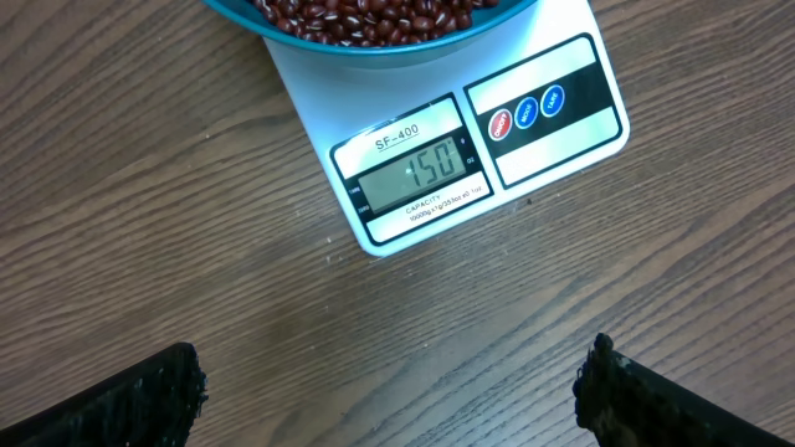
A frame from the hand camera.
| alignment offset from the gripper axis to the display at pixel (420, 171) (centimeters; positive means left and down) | (-1, -1) |
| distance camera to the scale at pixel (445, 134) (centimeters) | 20 |
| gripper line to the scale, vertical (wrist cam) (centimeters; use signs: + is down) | -2 |
